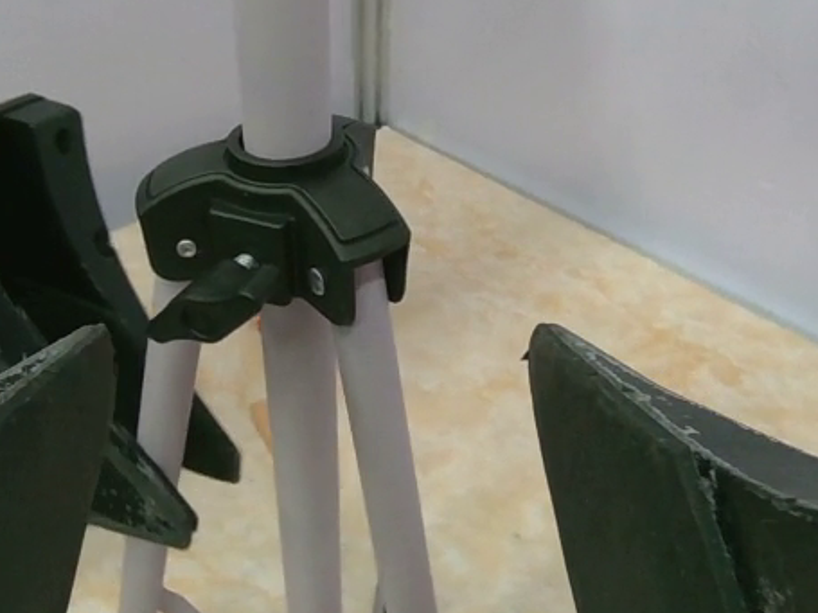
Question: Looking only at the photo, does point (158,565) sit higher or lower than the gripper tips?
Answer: Point (158,565) is lower in the photo.

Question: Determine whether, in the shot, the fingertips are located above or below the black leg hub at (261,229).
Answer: The fingertips appear below the black leg hub at (261,229) in the shot.

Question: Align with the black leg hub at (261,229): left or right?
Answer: That's left.

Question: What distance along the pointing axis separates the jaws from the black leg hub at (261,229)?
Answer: I'd say 25 mm.

